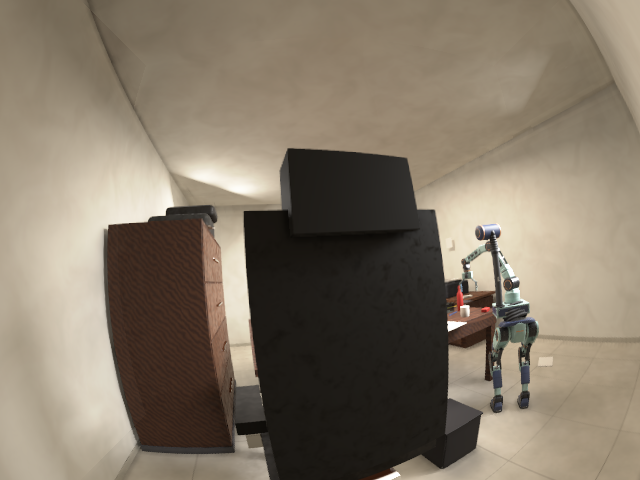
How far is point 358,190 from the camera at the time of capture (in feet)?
2.12

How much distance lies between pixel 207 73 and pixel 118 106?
0.78 meters

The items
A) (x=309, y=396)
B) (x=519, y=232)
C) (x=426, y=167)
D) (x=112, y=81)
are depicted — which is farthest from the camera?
(x=426, y=167)

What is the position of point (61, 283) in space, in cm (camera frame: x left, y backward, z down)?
(135.9, -85.1, 22.9)

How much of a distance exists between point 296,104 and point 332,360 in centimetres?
223.5

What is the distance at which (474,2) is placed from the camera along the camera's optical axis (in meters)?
0.94

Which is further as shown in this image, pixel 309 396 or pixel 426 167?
pixel 426 167

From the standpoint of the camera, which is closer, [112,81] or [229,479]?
[229,479]

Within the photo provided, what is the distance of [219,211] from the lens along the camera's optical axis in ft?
16.23

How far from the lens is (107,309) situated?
133.3 centimetres

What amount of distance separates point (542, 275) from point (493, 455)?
2611mm

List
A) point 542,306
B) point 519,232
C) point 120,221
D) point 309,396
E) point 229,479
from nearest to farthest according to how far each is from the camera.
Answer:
point 309,396
point 229,479
point 120,221
point 542,306
point 519,232

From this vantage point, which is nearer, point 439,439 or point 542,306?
point 439,439

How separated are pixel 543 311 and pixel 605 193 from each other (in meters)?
1.74

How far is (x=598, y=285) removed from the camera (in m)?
1.68

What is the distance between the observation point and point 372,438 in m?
0.59

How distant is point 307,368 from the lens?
576 mm

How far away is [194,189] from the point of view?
389.7 centimetres

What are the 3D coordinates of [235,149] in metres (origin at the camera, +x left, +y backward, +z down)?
(1.019, -2.863, -1.091)

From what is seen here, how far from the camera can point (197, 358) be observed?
4.717 feet

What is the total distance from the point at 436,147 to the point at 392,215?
3.17 m

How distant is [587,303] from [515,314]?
185.2 cm

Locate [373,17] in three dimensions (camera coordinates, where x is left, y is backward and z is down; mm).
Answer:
(-349, -1215, -1453)
